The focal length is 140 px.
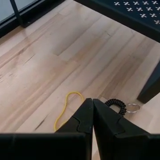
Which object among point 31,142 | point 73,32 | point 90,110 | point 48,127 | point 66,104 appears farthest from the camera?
point 73,32

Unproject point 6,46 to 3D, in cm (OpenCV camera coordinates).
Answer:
(-15.6, -7.2, 30.4)

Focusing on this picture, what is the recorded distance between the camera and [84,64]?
0.938ft

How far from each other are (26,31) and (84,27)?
133 mm

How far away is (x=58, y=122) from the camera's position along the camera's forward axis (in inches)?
8.89

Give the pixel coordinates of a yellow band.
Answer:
(65, 106)

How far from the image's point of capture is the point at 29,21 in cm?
34.4

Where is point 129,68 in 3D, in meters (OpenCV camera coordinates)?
(0.098, -0.022, 0.283)

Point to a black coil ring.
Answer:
[116,104]

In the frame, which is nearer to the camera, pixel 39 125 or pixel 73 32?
pixel 39 125

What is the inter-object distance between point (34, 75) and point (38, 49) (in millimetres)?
66

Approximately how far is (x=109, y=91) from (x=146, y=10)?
0.141m

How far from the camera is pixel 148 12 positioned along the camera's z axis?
155mm

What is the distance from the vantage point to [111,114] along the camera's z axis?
0.250 ft

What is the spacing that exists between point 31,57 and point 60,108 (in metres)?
0.124

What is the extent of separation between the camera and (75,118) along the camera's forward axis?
2.85 inches

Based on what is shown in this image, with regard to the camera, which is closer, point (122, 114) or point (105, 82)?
point (122, 114)

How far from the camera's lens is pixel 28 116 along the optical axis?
0.230m

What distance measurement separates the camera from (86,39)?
0.320m
